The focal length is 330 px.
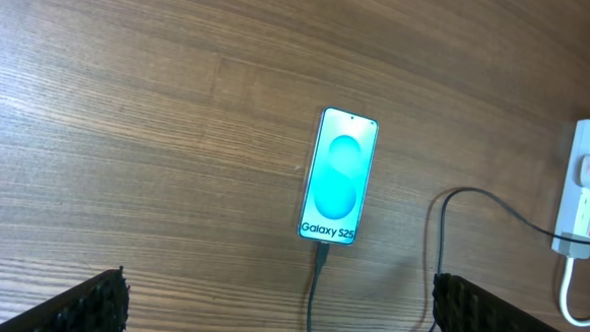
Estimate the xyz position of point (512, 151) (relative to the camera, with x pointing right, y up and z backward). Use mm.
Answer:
(306, 20, -468)

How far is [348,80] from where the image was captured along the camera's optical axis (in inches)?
14.99

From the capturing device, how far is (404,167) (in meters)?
0.408

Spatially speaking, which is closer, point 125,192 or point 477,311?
point 477,311

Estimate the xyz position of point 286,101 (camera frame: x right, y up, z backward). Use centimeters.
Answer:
(-0.9, 7.0, -35.6)

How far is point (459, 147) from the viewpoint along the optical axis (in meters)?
0.436

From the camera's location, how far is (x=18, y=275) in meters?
0.277

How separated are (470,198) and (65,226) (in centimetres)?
46.9

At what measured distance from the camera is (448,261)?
0.433 meters

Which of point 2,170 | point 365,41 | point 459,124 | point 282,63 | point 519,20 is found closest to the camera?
point 2,170

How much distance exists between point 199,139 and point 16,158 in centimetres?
15.5

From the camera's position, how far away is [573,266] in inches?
20.32

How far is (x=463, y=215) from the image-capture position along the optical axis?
44.0 cm

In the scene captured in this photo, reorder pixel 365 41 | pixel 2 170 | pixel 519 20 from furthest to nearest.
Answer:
pixel 519 20
pixel 365 41
pixel 2 170

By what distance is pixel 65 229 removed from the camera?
0.288 m

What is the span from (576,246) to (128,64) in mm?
628

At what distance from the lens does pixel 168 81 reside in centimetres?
31.6

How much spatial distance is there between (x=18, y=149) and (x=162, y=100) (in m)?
0.128

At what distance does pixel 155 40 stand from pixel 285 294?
29.3cm

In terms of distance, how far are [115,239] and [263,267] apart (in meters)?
0.149

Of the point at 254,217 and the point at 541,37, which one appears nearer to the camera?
the point at 254,217

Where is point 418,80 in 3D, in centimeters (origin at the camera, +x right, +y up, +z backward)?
(15.3, 10.6, -41.3)
